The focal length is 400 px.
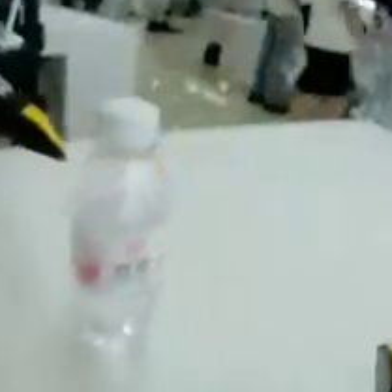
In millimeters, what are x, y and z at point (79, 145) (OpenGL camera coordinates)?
(-174, 76, -577)

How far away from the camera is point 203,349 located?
11.41 inches

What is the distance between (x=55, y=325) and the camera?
0.282 metres

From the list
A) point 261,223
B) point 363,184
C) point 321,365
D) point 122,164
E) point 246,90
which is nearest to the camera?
point 122,164

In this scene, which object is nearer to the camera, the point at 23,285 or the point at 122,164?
the point at 122,164

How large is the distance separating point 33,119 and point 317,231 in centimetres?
34.7

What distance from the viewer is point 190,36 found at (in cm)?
499.4

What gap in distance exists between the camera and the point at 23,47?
1.820 ft

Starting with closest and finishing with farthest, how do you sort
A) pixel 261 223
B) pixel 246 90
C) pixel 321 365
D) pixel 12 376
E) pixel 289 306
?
1. pixel 12 376
2. pixel 321 365
3. pixel 289 306
4. pixel 261 223
5. pixel 246 90

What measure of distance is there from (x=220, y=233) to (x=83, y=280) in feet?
0.716

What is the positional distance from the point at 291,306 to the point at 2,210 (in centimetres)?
31.2

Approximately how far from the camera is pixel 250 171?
0.587m

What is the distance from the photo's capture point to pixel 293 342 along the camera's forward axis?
30.9 centimetres

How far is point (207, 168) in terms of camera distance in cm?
57.3

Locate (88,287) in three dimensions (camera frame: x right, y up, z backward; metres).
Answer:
(-0.065, -0.058, -0.237)

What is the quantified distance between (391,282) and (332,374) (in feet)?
0.532

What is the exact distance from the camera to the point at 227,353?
0.954ft

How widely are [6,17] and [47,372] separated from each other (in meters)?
0.552

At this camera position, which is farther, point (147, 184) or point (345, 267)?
point (345, 267)

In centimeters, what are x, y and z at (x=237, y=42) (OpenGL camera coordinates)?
(50.6, 175.9, -434.0)

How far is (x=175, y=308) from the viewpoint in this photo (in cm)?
32.4

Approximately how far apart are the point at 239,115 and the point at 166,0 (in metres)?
2.698

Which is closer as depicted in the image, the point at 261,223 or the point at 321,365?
the point at 321,365
